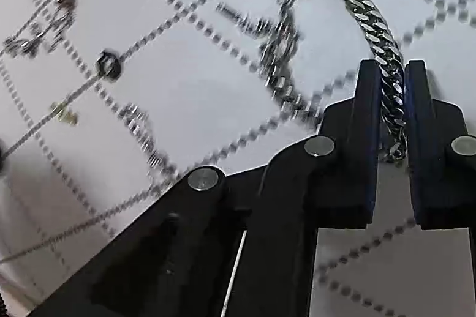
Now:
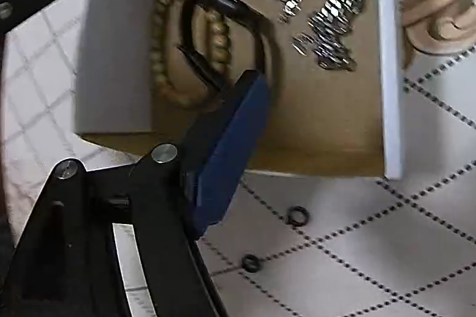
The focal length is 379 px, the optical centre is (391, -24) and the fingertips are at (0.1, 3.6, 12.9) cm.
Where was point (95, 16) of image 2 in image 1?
out of view
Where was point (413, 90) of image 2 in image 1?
out of view
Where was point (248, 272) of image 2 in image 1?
[106, 82]
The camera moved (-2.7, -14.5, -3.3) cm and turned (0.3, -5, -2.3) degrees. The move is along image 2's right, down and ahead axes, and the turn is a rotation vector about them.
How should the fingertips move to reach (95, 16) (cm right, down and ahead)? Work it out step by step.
Match in image 1: out of view, so can't triangulate
Depth by eye: about 17.0 cm
Right of the camera: about -17.2 cm
Down from the camera: about 2.3 cm
From the fingertips = (right, down, depth) - fingertips = (-17.2, 2.3, 17.0) - (0.1, 3.6, 12.9) = (-17.3, -1.3, 4.1) cm
Between the fingers? no
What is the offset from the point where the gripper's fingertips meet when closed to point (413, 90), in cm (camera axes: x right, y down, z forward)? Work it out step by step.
Match in image 1: out of view, so can't triangulate
Depth by eye: about 20.4 cm
Right of the camera: about 1.2 cm
Down from the camera: about 6.4 cm
From the fingertips = (right, down, depth) - fingertips = (1.2, 6.4, 20.4) - (0.1, 3.6, 12.9) = (1.1, 2.8, 7.5) cm
Between the fingers? no
